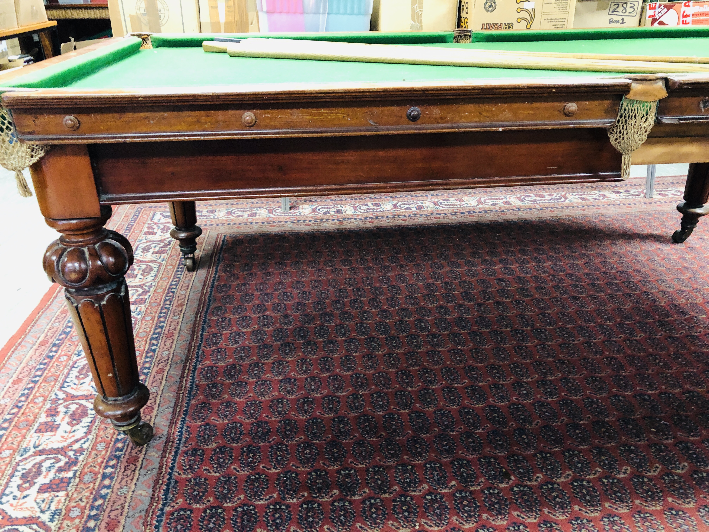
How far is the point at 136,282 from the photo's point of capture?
208cm

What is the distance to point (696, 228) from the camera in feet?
8.04

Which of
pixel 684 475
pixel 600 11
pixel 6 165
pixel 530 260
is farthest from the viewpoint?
pixel 600 11

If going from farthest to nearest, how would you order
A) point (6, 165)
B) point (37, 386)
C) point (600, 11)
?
point (600, 11) > point (37, 386) > point (6, 165)

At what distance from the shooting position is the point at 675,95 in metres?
1.10

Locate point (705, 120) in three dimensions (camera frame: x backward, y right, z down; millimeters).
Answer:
(-1129, 790, -327)

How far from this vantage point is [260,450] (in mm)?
1264

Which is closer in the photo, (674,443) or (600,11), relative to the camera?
(674,443)

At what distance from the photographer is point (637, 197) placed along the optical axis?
282 centimetres

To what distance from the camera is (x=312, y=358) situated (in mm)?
1600

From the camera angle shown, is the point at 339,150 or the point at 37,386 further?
the point at 37,386

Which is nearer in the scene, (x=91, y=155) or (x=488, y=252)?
(x=91, y=155)

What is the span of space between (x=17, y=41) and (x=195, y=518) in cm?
435

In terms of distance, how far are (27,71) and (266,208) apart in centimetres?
171

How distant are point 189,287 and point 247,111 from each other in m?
1.21

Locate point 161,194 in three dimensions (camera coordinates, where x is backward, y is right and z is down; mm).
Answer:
(-1062, -410, -151)

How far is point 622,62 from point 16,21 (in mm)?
4203

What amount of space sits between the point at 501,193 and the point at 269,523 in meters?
2.35

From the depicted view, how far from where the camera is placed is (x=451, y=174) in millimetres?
1141

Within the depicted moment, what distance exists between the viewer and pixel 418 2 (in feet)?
10.1

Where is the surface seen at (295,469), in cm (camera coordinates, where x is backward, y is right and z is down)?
(-121, -14, 49)

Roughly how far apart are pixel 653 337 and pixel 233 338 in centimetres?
141

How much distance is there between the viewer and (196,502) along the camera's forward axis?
3.70 feet
